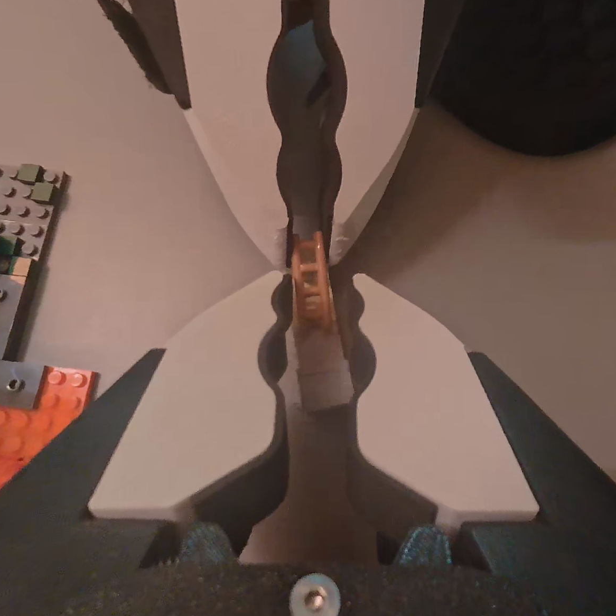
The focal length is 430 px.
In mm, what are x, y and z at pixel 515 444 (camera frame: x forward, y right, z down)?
(72, 36, 24)

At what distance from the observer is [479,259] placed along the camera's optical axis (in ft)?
0.552

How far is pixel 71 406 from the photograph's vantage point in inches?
6.17

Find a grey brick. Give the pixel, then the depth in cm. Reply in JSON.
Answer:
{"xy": [322, 378], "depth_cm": 13.1}

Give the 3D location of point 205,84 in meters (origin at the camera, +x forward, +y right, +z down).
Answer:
(0.114, -0.027, -0.059)

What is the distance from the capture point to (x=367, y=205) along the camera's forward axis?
0.137 m

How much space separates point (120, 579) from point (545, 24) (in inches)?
8.94

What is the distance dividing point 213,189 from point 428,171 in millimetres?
91

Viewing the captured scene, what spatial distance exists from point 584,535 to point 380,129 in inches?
4.27

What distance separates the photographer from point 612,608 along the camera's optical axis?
51 mm

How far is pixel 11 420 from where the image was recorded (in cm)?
15.8

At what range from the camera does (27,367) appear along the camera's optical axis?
159mm

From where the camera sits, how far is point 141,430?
0.246 feet

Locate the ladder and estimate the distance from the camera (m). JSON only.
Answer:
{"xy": [312, 288], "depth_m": 0.144}

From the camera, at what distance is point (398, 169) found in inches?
7.07
